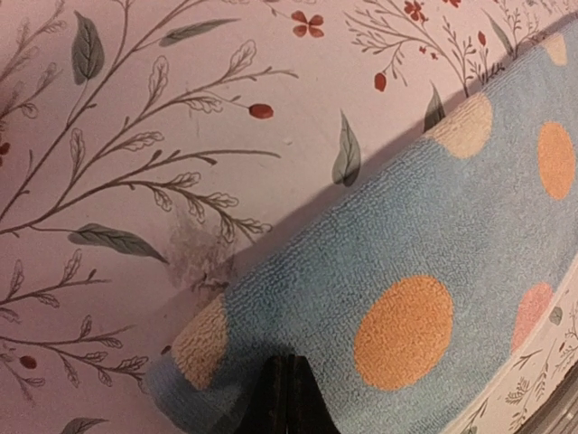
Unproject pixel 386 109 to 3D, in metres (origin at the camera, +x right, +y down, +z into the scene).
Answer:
(0.038, -0.039, 0.109)

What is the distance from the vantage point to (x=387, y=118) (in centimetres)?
11.0

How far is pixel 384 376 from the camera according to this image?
0.10m

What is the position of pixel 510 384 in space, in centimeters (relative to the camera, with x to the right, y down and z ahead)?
(13.3, 10.1, 12.9)

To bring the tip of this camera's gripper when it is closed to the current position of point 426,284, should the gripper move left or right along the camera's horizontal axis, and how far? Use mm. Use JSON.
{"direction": "right", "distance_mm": 51}

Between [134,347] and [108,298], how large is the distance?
19mm

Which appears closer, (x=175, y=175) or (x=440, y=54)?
(x=175, y=175)

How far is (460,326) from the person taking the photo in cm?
10.8

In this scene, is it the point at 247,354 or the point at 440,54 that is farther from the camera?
the point at 440,54

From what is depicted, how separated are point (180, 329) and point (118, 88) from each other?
8.4cm

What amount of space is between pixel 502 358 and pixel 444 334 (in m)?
0.05

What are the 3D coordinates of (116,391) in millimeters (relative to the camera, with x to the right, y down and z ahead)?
(-61, 64, 86)

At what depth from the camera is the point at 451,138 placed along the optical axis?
106 mm

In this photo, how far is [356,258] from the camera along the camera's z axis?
97 millimetres

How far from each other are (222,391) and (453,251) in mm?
98

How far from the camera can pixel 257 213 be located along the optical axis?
0.324 ft

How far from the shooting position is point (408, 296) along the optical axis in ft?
0.33

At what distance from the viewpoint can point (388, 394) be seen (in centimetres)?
10.1

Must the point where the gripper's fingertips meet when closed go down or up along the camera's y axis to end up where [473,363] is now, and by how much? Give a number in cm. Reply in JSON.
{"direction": "down", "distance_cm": 1.7}

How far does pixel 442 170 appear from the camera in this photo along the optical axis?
10.5 cm

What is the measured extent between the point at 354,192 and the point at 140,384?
0.328 feet

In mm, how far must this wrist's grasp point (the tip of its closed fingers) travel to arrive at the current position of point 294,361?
10

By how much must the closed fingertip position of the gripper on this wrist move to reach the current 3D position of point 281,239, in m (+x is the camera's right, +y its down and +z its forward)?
(-0.002, -0.043, 0.007)

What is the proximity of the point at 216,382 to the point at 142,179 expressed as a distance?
0.07 meters
